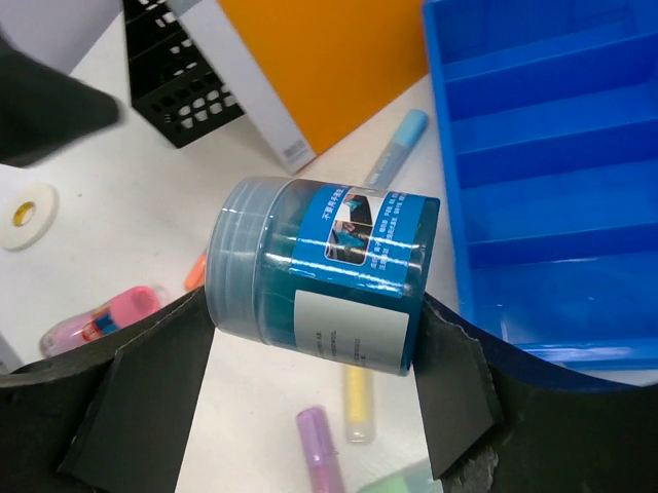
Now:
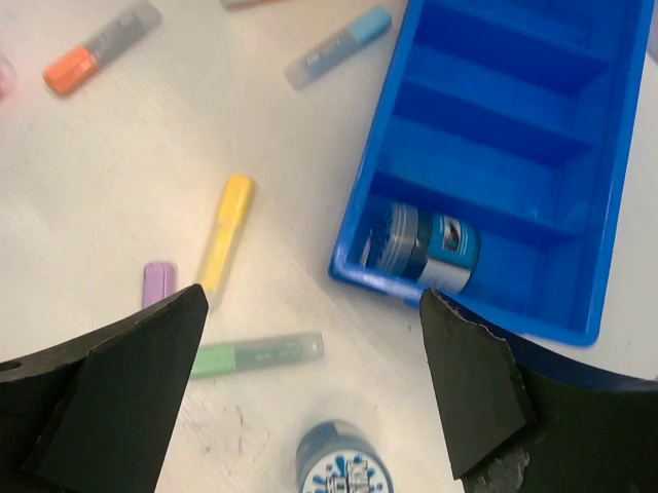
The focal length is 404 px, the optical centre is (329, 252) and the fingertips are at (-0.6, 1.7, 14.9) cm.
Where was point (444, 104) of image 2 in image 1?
[506, 157]
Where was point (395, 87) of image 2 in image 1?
[449, 168]
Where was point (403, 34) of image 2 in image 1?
[440, 120]
